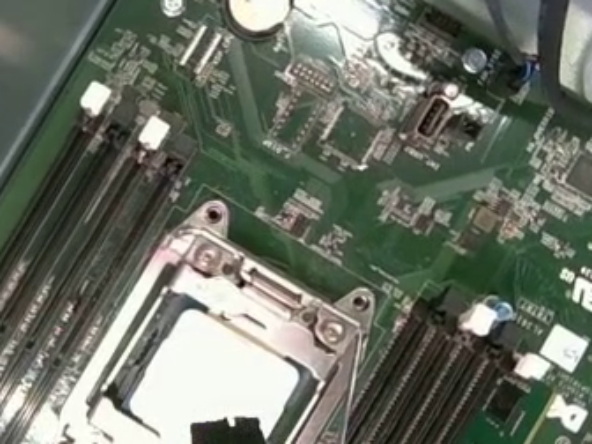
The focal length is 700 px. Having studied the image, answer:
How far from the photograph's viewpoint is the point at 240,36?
0.735 ft

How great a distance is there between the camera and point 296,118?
229 mm

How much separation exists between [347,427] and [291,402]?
21 millimetres

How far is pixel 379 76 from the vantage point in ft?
0.765

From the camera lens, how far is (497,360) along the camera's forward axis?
0.775 ft

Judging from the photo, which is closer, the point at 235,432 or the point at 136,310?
the point at 235,432

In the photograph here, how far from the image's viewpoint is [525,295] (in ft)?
0.805

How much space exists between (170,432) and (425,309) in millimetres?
89

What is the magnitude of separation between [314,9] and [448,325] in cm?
11.0

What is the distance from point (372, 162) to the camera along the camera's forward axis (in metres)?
0.234

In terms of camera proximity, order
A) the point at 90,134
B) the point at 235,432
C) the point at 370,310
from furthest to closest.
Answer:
the point at 370,310 > the point at 90,134 > the point at 235,432

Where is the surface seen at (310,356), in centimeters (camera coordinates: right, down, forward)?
(0.4, 4.2, 22.6)

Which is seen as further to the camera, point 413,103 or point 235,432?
point 413,103

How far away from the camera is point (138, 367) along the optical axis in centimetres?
22.1

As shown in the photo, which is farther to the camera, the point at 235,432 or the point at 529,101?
the point at 529,101

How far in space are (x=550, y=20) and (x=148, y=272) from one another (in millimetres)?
137

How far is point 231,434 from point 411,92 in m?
0.132

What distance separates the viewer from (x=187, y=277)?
0.719 ft

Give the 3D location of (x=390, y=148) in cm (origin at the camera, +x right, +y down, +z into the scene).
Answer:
(3.0, -2.4, 23.5)

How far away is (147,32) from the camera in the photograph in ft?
0.720

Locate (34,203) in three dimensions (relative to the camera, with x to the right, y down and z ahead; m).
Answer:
(-0.082, -0.006, 0.211)

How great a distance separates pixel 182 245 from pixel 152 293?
0.059 feet

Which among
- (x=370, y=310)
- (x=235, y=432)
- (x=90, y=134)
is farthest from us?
(x=370, y=310)
